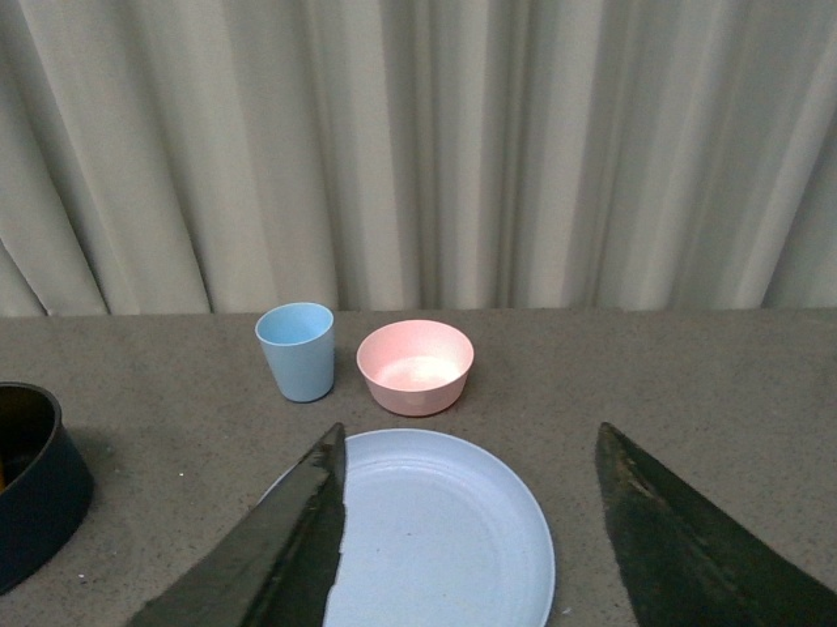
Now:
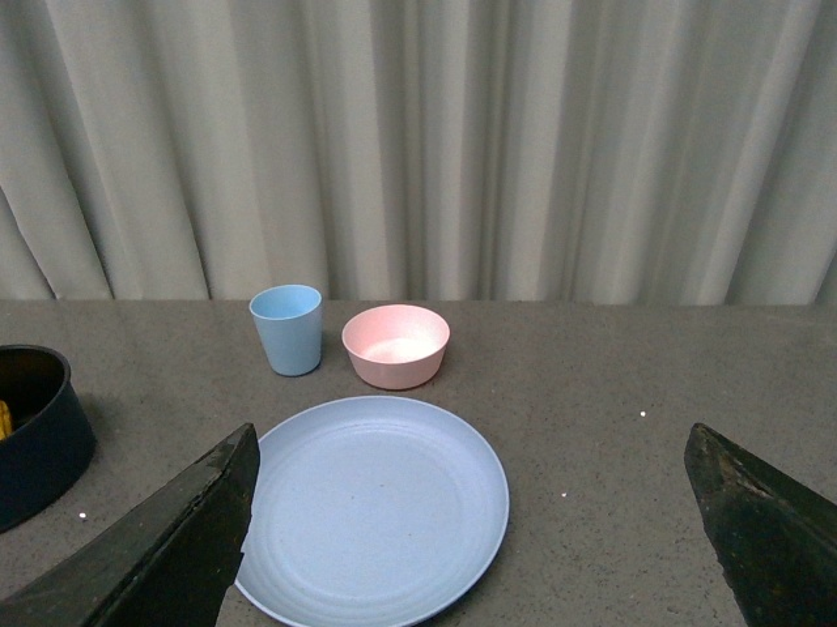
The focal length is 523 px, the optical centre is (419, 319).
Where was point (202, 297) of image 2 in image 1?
[203, 310]
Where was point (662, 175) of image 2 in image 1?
[698, 172]
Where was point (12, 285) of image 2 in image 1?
[1, 302]
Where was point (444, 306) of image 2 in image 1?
[462, 316]
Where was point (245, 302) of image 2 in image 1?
[250, 317]
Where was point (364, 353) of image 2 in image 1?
[381, 376]
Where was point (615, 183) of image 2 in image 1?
[646, 181]
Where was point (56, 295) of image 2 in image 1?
[48, 312]
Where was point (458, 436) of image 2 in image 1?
[490, 475]
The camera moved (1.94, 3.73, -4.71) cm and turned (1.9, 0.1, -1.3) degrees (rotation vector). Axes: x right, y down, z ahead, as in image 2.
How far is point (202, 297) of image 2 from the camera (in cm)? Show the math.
Match in image 1: (203, 310)
Lens distortion: small
Corrected for the turn = (203, 310) rotated by (-1.9, -0.1, 1.3) degrees = (202, 322)
Parallax in y = 322 - 297 = 25 px
Pixels from centre = 322 - 319 = 3 px
Depth = (focal length * move down - pixels from centre * move ahead) / parallax = (523 * 3.73 - 3 * (-4.71)) / 25 = (1950.79 - (-14.13)) / 25 = 1964.92 / 25 = 78.6 cm
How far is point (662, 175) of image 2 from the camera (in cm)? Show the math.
Match in image 1: (698, 172)
Lens distortion: small
Corrected for the turn = (698, 172) rotated by (-1.9, -0.1, 1.3) degrees = (698, 197)
Parallax in x = 698 - 662 = 36 px
Pixels from centre = 698 - 419 = 279 px
Depth = (focal length * move right - pixels from centre * move ahead) / parallax = (523 * 1.94 - 279 * (-4.71)) / 36 = (1014.62 - (-1314.09)) / 36 = 2328.71 / 36 = 64.7 cm
